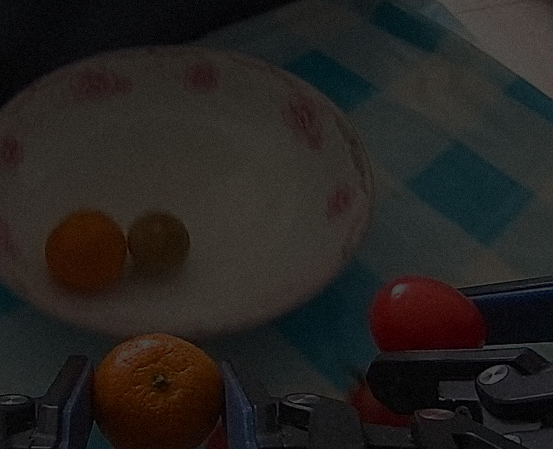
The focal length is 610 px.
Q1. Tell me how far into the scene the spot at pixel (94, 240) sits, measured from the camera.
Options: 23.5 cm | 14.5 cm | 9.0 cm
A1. 23.5 cm

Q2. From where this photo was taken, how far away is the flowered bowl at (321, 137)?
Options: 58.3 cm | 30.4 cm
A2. 30.4 cm

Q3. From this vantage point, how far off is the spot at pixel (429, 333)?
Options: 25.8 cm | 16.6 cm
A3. 16.6 cm

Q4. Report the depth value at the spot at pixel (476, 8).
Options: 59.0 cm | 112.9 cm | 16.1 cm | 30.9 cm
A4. 112.9 cm

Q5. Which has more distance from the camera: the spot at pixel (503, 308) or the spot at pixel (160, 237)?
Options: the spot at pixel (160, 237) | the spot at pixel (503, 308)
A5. the spot at pixel (160, 237)

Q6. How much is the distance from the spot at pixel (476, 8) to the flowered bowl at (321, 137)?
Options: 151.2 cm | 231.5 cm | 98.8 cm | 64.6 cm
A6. 98.8 cm

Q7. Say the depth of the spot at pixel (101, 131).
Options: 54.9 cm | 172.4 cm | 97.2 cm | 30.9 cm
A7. 30.9 cm

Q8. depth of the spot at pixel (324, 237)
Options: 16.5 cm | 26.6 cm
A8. 26.6 cm

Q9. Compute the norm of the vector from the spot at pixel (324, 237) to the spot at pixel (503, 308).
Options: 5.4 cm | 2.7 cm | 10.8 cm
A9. 10.8 cm

